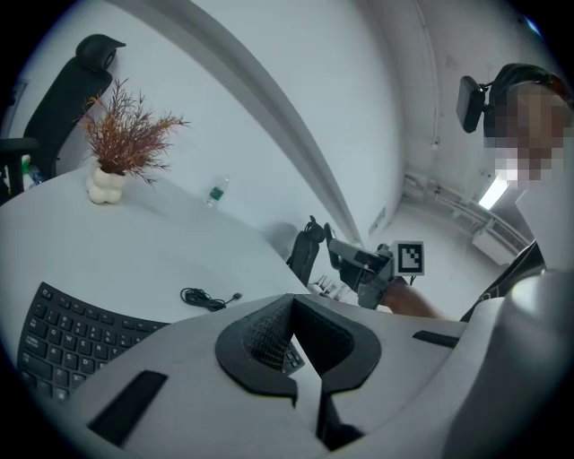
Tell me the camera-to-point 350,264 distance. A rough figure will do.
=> Depth: 27 cm.
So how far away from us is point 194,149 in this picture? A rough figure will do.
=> About 56 cm.
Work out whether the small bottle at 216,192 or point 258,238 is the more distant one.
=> Point 258,238 sits farther back.
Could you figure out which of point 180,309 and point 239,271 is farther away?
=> That's point 239,271.
